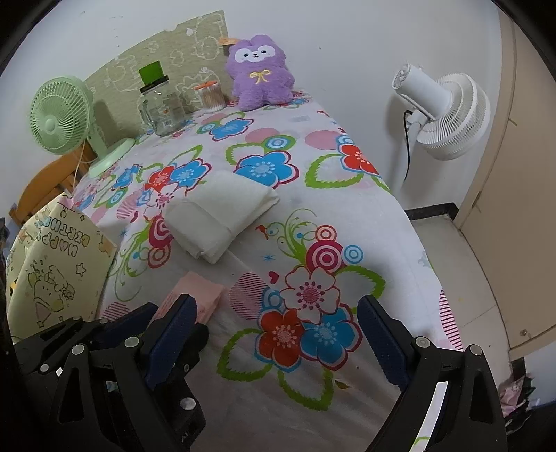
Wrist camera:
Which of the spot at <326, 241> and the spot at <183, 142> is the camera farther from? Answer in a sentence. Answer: The spot at <183, 142>, it's more distant.
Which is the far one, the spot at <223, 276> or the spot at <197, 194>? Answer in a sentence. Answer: The spot at <197, 194> is further away.
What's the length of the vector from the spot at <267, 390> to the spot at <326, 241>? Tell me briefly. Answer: Straight line: 5 in.
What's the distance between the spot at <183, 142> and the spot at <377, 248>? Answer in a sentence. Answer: They're about 15 in apart.
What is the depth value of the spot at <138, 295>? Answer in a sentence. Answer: It's 6 in away.
